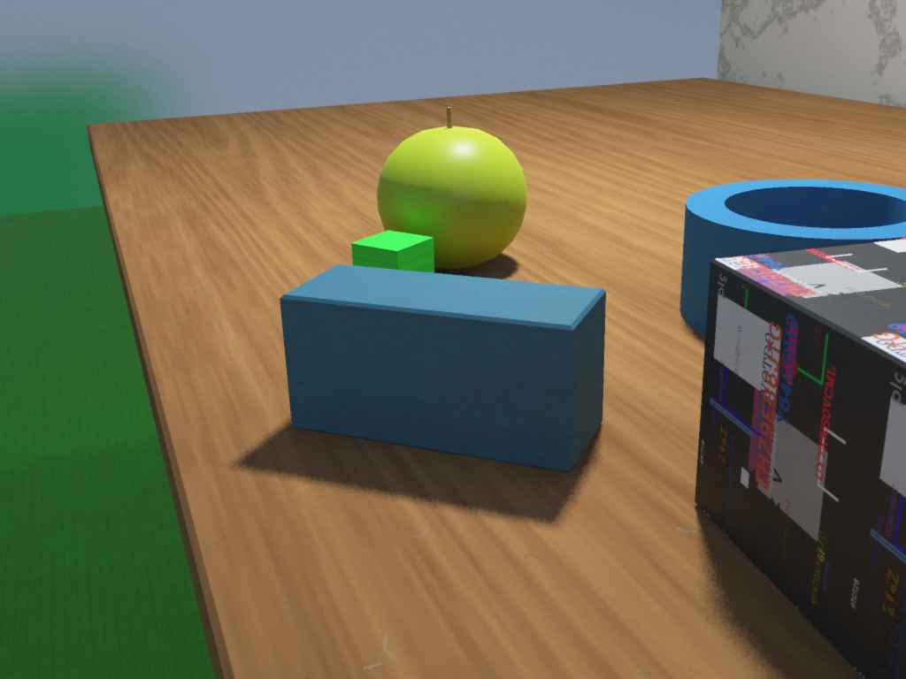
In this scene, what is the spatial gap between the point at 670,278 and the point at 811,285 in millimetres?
251

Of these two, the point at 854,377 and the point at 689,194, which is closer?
the point at 854,377

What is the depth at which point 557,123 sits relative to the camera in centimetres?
96.2

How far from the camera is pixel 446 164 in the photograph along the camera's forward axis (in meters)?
0.469

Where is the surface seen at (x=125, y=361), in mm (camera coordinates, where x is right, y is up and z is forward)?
(-865, -57, 2615)

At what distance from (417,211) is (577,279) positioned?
85 millimetres

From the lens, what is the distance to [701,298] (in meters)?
0.407

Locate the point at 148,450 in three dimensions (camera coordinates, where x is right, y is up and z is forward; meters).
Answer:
(-0.652, -0.237, 2.119)

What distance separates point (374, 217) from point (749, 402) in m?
0.403

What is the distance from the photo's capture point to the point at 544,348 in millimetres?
289

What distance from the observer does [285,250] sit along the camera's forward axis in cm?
55.2

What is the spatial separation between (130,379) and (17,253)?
1.494 metres

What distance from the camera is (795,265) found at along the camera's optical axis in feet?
0.815

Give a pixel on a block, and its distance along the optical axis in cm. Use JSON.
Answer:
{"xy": [448, 362], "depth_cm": 30.4}

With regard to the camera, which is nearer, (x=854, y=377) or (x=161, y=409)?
(x=854, y=377)

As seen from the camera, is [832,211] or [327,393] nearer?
[327,393]

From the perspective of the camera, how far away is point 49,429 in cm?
223.4

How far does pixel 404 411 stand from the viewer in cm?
31.6
